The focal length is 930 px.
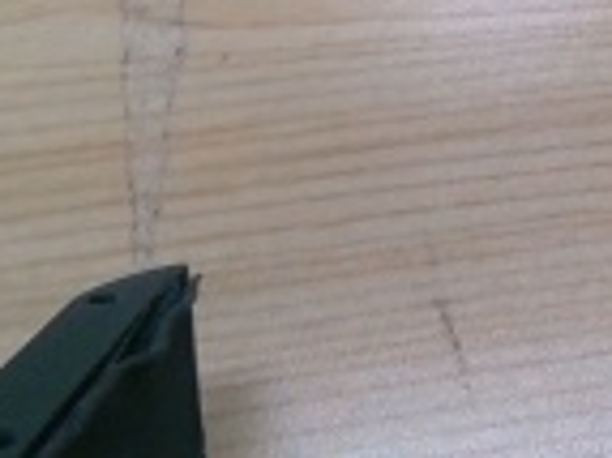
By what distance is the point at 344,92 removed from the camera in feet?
0.43

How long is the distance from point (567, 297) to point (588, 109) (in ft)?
0.10

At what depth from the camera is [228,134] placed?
130 millimetres

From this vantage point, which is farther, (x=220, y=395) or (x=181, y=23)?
(x=181, y=23)

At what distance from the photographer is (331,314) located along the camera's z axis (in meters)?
0.11

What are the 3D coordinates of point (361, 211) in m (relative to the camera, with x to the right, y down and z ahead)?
(0.007, -0.002, 0.121)

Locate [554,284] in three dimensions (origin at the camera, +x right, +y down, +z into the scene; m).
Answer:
(0.031, 0.007, 0.112)

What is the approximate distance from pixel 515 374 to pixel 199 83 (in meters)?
0.06

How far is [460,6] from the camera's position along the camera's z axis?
13.8cm

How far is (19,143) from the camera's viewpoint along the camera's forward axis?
0.13m

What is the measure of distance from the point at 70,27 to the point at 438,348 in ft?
0.24

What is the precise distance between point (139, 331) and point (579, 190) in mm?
62

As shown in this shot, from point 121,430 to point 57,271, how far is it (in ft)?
0.17

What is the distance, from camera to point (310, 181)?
0.12m

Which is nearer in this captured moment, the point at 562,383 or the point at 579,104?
the point at 562,383

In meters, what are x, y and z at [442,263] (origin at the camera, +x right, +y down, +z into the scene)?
(0.017, 0.004, 0.115)

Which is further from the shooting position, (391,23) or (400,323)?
(391,23)

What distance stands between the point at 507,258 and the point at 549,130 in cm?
2.1

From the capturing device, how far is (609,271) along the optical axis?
0.366 ft

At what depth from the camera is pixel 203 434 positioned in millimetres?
105

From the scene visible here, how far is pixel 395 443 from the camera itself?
10.4 cm
